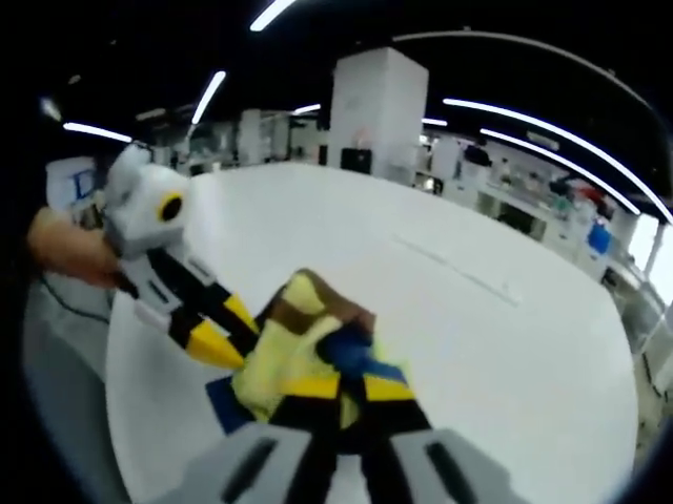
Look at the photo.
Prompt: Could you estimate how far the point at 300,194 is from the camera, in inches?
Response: 29.0 in

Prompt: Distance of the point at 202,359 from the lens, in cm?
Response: 13.2 cm

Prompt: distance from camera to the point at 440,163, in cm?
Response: 206.1 cm

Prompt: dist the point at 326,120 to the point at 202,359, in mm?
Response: 3611 mm

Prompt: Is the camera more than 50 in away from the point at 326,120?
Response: yes

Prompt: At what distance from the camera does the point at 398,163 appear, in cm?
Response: 253.3 cm

